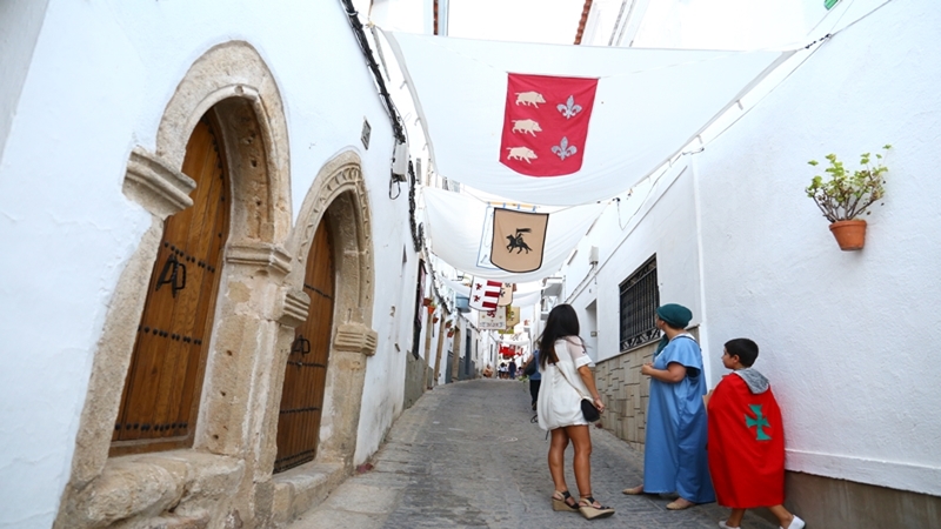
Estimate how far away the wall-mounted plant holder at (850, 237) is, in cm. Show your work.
Opposite edges: (829, 227), (866, 227)
Real size ≈ 18.4 cm
Size in pixels = 866 − 829 = 37 px
Focal length ≈ 560 px
Depth = focal length × real size / size in pixels = 560 × 18.4 / 37 = 278.5 cm
